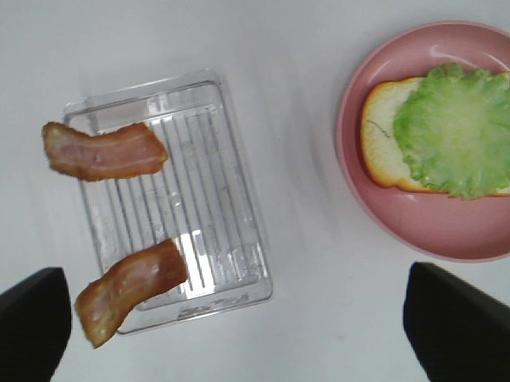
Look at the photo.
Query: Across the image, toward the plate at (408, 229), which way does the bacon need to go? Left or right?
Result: Right.
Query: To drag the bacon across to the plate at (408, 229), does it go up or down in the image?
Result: Down.
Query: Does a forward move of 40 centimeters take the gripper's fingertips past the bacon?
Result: Yes.
